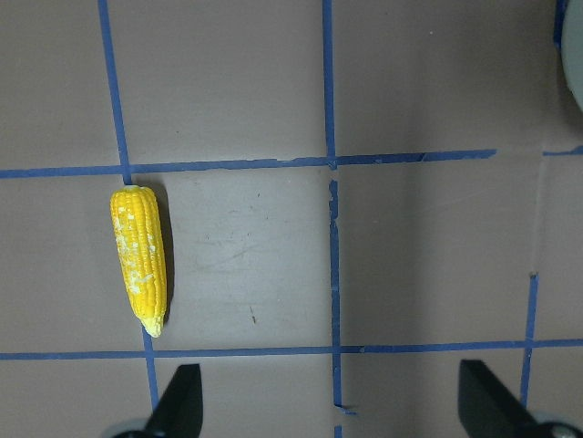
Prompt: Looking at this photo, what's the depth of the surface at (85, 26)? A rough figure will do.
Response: It's 45 cm away.

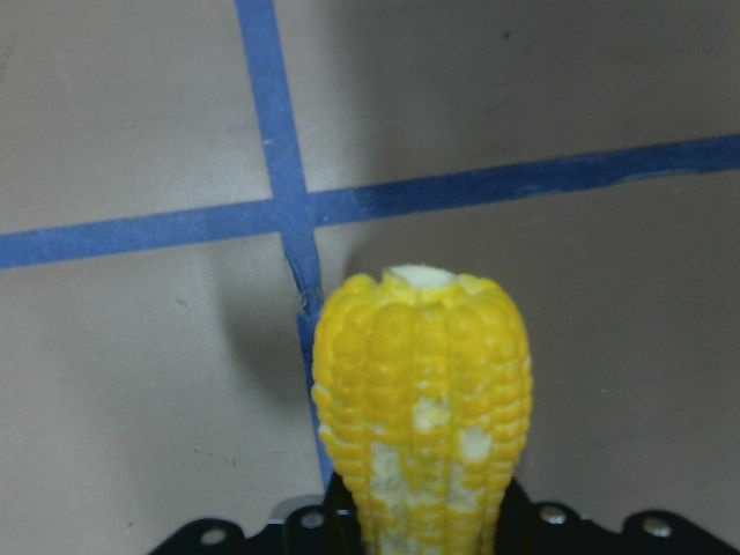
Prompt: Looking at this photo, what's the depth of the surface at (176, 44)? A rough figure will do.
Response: It's 14 cm away.

